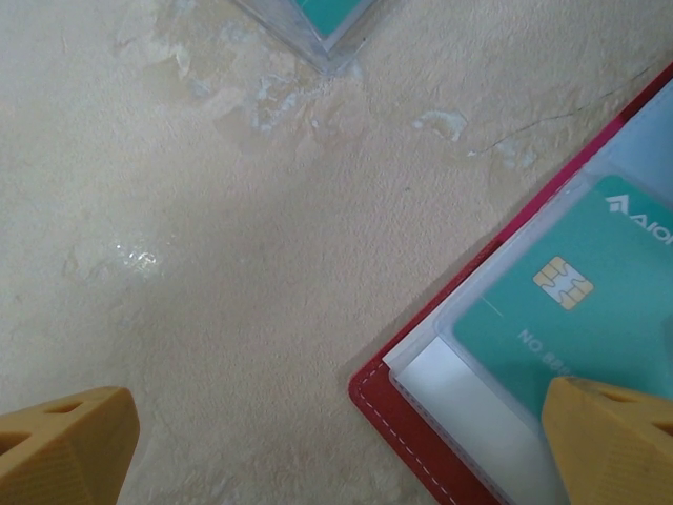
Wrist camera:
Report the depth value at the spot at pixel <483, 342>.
0.103 metres.

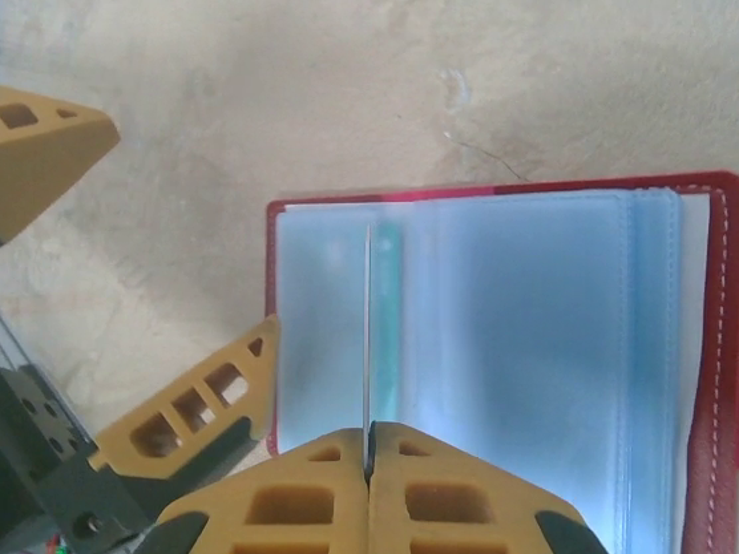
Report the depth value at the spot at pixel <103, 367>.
0.356 metres.

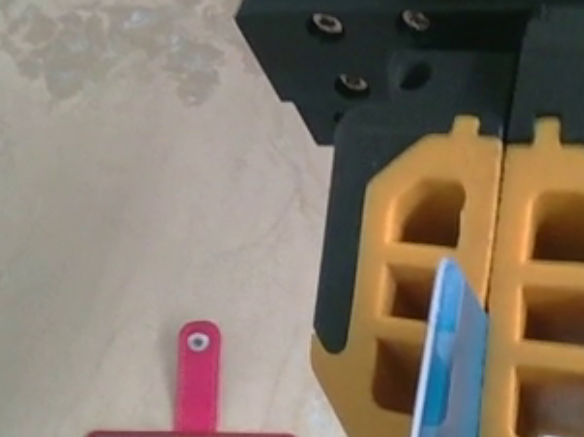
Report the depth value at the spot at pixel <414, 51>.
0.124 metres.

